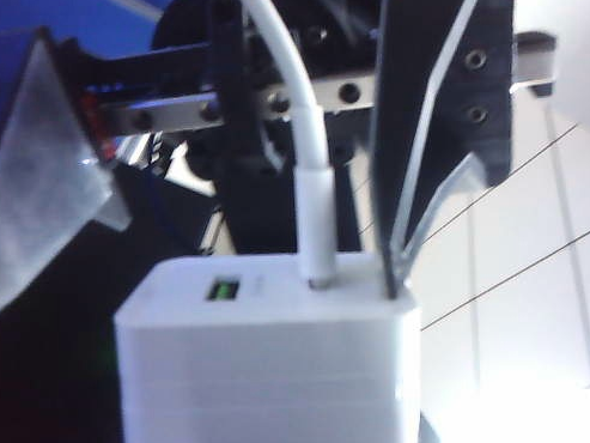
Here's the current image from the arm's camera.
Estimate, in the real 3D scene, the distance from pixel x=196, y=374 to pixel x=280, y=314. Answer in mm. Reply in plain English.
As the crow flies, pixel x=196, y=374 to pixel x=280, y=314 is 14 mm.
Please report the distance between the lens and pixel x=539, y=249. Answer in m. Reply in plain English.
Pixel x=539, y=249 appears at a camera distance of 2.482 m.
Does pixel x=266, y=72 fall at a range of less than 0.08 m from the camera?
no
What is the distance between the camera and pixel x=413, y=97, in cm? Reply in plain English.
Seen from the camera, pixel x=413, y=97 lies at a depth of 11.5 cm.
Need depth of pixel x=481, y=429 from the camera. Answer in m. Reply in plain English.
Looking through the camera, pixel x=481, y=429 is about 2.370 m away.
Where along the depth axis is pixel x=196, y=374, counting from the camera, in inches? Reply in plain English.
Pixel x=196, y=374 appears at a camera distance of 3.0 in.
